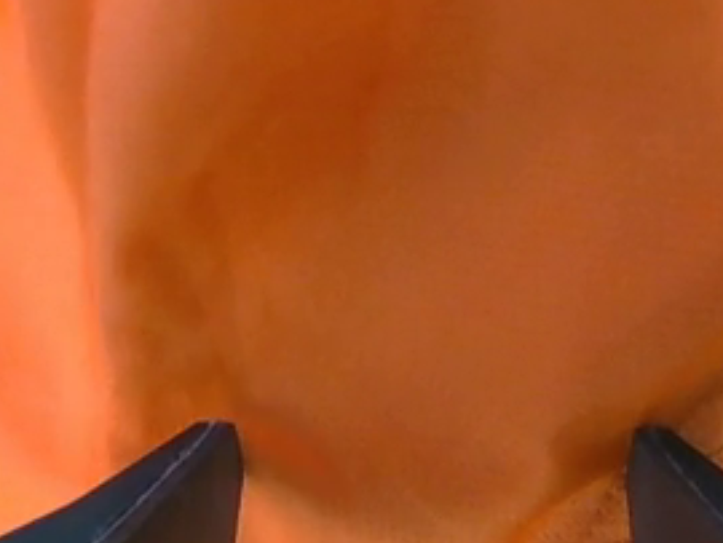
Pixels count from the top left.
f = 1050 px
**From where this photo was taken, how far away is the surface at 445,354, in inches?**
5.3 in

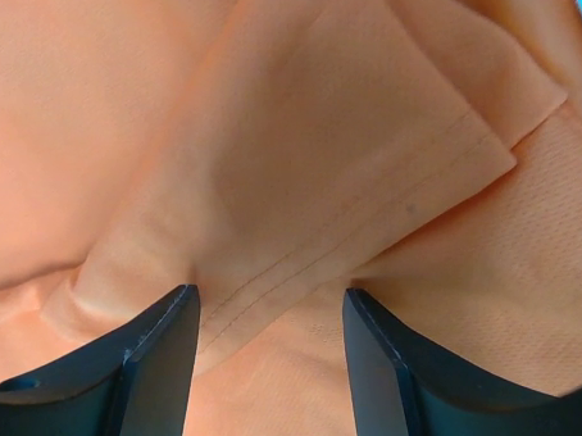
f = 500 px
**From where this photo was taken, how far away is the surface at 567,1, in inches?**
4.0 in

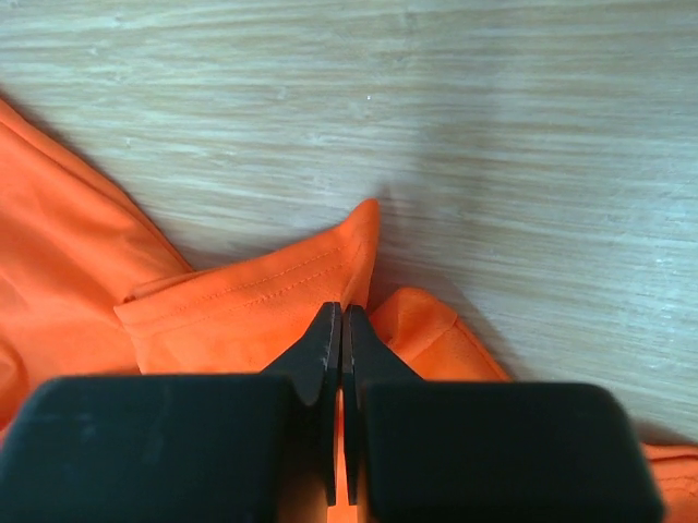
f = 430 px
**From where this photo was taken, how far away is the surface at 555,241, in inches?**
5.7 in

